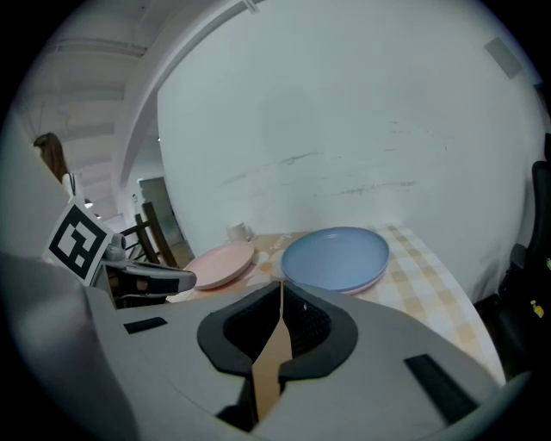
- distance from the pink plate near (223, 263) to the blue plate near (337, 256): 36.7 centimeters
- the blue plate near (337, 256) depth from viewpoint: 31.6 centimeters
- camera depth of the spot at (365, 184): 38.4 centimeters
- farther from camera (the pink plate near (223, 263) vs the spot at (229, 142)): The spot at (229, 142)
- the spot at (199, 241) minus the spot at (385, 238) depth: 53.5 centimeters
